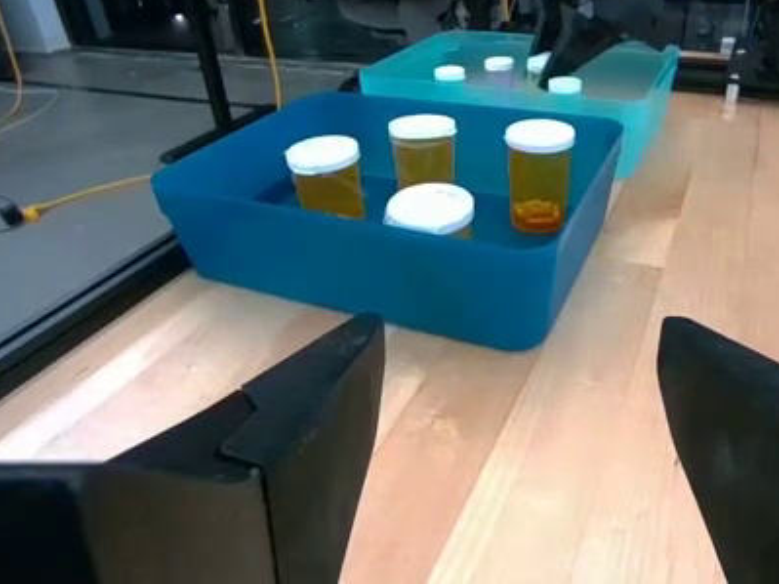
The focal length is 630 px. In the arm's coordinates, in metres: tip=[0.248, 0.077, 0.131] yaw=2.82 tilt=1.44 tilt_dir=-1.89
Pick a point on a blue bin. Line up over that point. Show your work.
Blue bin: at (473, 290)
Spot straight below the gripper: below the image
Error right in the image ~ -0.010 m
Error up in the image ~ 0.176 m
Image right, in the arm's axes = (cos(yaw), sin(yaw)) = (cos(2.82), sin(2.82)) = (-0.949, 0.316)
Image up, in the arm's axes = (-sin(yaw), cos(yaw)) = (-0.316, -0.949)
Move = error right * image right + error up * image up = -0.010 * (-0.949, 0.316) + 0.176 * (-0.316, -0.949) = (-0.046, -0.170) m
Goal = tip + move = (0.248, 0.077) + (-0.046, -0.170) = (0.202, -0.093) m
Length of the move = sqrt((-0.046)**2 + (-0.170)**2) = 0.176 m
Lined up to begin with (within 0.02 m)? 0.176 >= 0.02, so no
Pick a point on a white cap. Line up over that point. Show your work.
White cap: at (430, 206)
Spot straight below the gripper: below the image
Error right in the image ~ -0.031 m
Error up in the image ~ 0.208 m
Image right, in the arm's axes = (cos(yaw), sin(yaw)) = (cos(2.82), sin(2.82)) = (-0.949, 0.316)
Image up, in the arm's axes = (-sin(yaw), cos(yaw)) = (-0.316, -0.949)
Move = error right * image right + error up * image up = -0.031 * (-0.949, 0.316) + 0.208 * (-0.316, -0.949) = (-0.036, -0.207) m
Goal = tip + move = (0.248, 0.077) + (-0.036, -0.207) = (0.212, -0.130) m
Length of the move = sqrt((-0.036)**2 + (-0.207)**2) = 0.210 m
Lined up to begin with (within 0.02 m)? 0.210 >= 0.02, so no
